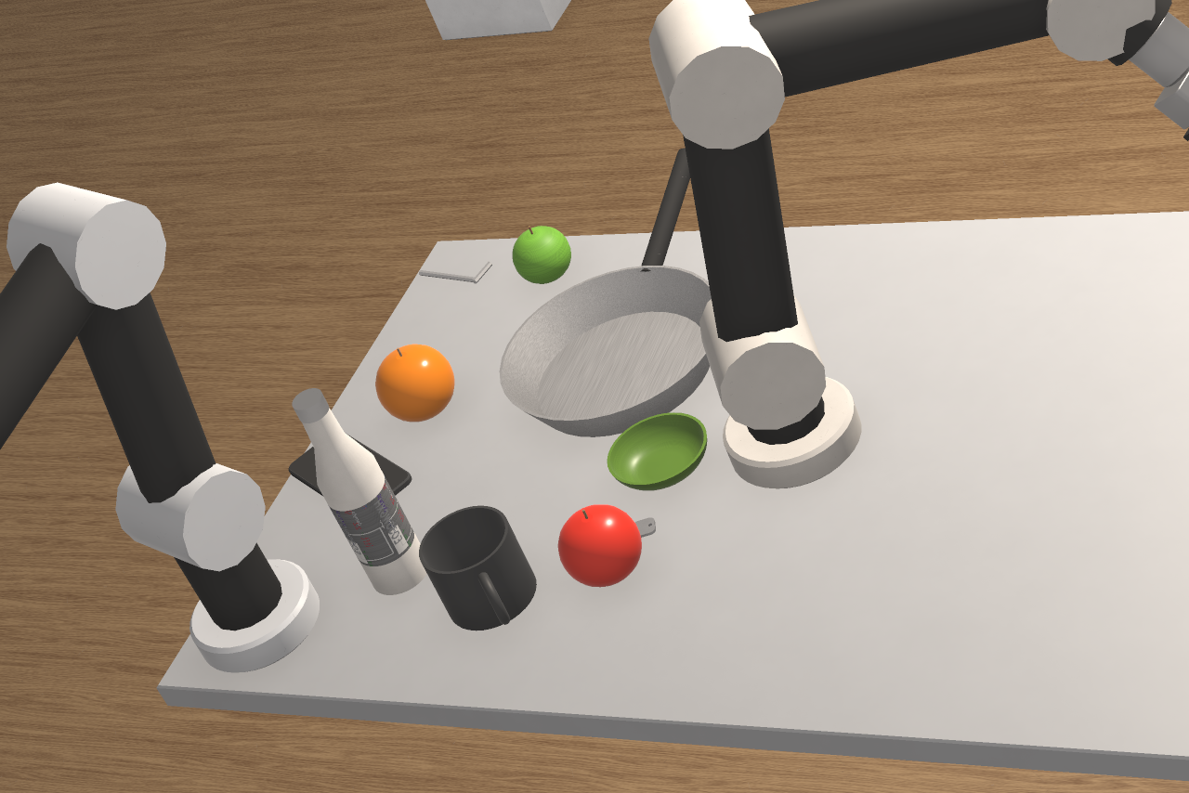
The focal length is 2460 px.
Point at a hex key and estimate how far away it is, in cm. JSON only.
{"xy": [458, 277], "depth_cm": 276.5}
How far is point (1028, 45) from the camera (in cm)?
399.9
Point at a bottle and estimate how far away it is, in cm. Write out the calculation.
Location: (360, 500)
Edge pixels: (329, 505), (383, 475)
Apparent size = √((383 − 329)² + (505 − 475)²) = 62 px
Actual size ≈ 5.8 cm
Distance = focal length × actual size / apparent size = 2460 × 5.8 / 62 = 230.1 cm
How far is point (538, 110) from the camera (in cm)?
437.7
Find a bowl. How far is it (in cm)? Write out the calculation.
Location: (658, 451)
Edge pixels: (612, 475), (705, 429)
Apparent size = √((705 − 612)² + (475 − 429)²) = 104 px
Actual size ≈ 10.0 cm
Distance = focal length × actual size / apparent size = 2460 × 10.0 / 104 = 236.5 cm
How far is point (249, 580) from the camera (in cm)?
234.5
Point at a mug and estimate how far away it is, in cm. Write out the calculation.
Location: (477, 567)
Edge pixels: (436, 590), (520, 547)
Apparent size = √((520 − 436)² + (590 − 547)²) = 94 px
Actual size ≈ 8.8 cm
Distance = focal length × actual size / apparent size = 2460 × 8.8 / 94 = 230.3 cm
